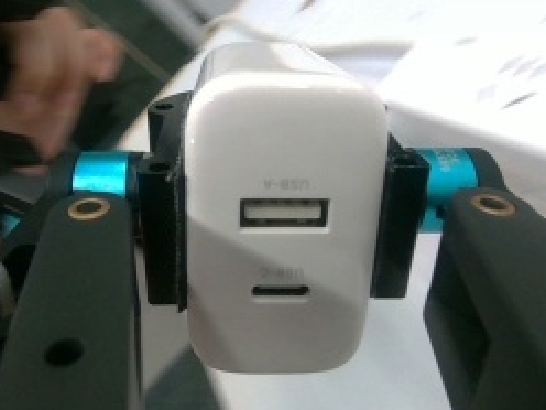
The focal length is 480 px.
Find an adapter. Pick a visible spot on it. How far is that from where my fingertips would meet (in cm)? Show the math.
Where the fingertips would meet: at (261, 183), depth ≈ 11.2 cm
Adapter: at (285, 139), depth ≈ 7.6 cm
Ahead = object depth - fingertip depth = 7.6 - 11.2 = -3.6 cm
Right of the fingertips ≈ 0.1 cm
Down from the fingertips ≈ -0.9 cm
Distance = sqrt(ahead^2 + right^2 + down^2) = sqrt((-3.6)^2 + 0.1^2 + (-0.9)^2) = 3.7 cm
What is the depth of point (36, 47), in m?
0.209
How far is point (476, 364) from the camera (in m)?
0.065
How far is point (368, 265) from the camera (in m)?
0.084
